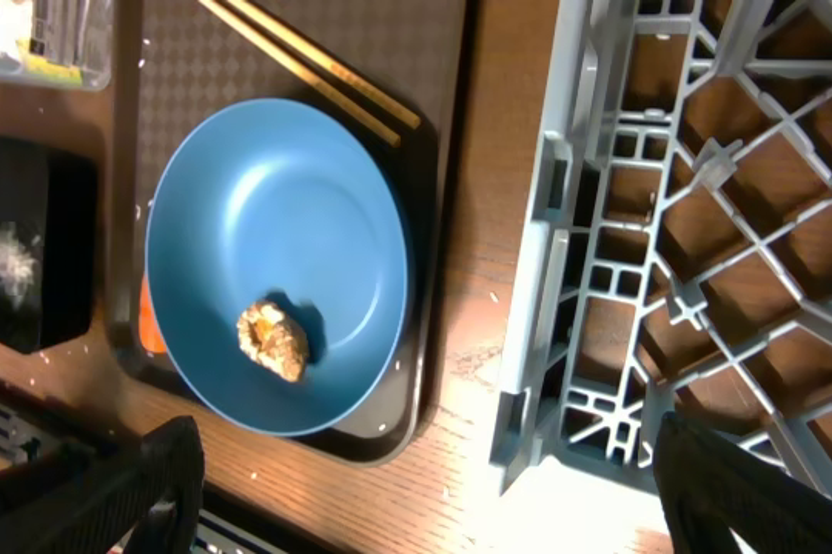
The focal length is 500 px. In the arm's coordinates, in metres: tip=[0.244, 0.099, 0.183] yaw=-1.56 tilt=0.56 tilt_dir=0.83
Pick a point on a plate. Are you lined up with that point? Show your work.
Plate: pixel (278, 245)
Where the gripper would land: (578, 324)
Gap right in the image ≈ -0.206 m
Gap up in the image ≈ 0.039 m
Image right, in the arm's axes = (cos(yaw), sin(yaw)) = (cos(-1.56), sin(-1.56)) = (0.011, -1.000)
Image up, in the arm's axes = (-sin(yaw), cos(yaw)) = (1.000, 0.011)
Move = gap right × image right + gap up × image up = -0.206 × (0.011, -1.000) + 0.039 × (1.000, 0.011) = (0.037, 0.206) m
Goal = tip + move = (0.244, 0.099) + (0.037, 0.206) = (0.281, 0.305) m
Distance to move = √(0.037² + 0.206²) = 0.209 m
Lined up (within 0.02 m)? 0.209 ≥ 0.02, so no
